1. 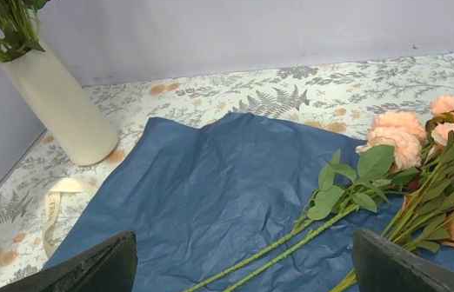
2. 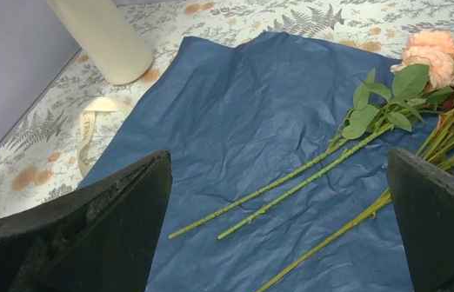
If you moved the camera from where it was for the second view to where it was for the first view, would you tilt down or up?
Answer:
Up.
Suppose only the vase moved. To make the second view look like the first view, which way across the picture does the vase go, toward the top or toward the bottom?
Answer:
Toward the bottom.
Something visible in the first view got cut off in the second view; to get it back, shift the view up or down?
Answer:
Up.
